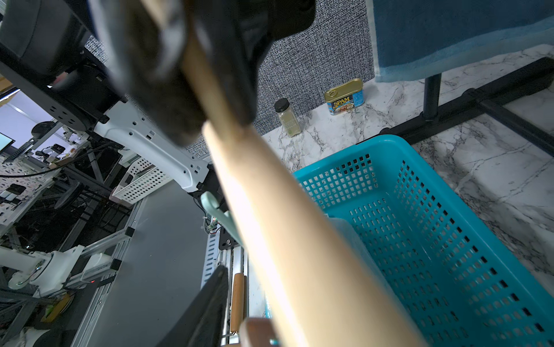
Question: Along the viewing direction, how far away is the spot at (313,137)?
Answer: I'd say 562 millimeters.

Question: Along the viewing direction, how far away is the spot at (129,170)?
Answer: I'd say 913 millimeters.

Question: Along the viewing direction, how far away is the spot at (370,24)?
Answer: I'd say 211 millimeters.

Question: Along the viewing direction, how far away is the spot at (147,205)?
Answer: I'd say 804 millimeters.

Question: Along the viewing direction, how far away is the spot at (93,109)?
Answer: I'd say 302 millimeters.

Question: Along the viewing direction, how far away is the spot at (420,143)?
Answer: I'd say 396 millimeters.

